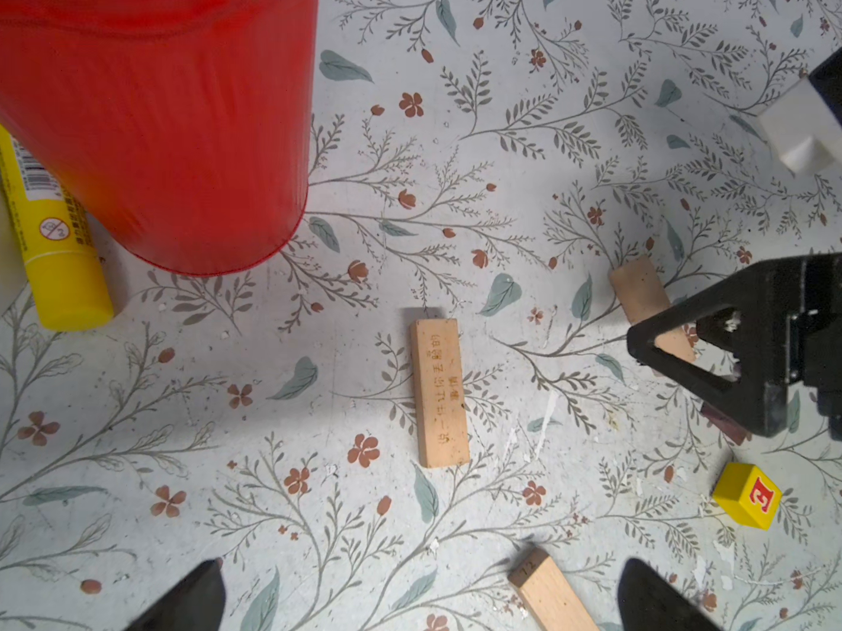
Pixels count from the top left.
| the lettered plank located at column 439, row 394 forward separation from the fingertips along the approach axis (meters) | 0.12 |
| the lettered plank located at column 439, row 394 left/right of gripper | right |
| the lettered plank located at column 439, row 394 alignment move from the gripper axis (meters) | right: 0.01, down: 0.03 |
